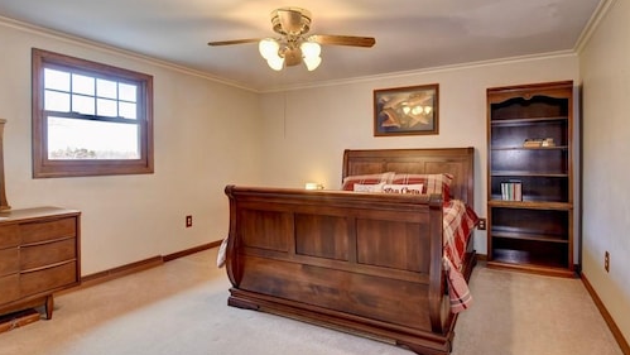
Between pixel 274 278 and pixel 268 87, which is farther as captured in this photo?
pixel 268 87

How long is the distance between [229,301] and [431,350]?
5.08ft

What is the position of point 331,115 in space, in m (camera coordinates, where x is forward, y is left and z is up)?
(5.11, -0.22, 0.84)

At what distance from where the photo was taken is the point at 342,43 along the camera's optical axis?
251 cm

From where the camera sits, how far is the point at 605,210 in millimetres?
2713

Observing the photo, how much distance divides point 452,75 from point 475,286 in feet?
7.80

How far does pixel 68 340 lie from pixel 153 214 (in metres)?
1.82

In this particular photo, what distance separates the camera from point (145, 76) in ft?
12.8

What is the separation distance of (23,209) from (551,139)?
494 cm

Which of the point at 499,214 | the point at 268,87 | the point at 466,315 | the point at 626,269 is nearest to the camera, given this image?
the point at 626,269

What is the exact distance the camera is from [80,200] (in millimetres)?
3356

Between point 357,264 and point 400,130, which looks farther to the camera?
point 400,130

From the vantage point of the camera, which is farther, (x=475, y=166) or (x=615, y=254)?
(x=475, y=166)

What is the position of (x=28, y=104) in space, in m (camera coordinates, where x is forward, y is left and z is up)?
(2.99, 2.34, 0.59)

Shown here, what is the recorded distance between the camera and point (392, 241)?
7.47ft

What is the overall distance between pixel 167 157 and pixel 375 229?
111 inches

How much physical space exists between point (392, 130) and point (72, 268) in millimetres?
3624

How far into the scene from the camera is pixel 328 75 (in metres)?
4.74

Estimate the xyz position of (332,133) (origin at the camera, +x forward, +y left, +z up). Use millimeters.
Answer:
(5120, -239, 604)

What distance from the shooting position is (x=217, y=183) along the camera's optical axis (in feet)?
16.1

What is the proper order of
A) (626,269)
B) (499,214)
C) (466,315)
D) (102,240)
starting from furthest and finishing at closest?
1. (499,214)
2. (102,240)
3. (466,315)
4. (626,269)

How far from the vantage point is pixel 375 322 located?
234cm

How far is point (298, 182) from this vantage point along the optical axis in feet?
17.8
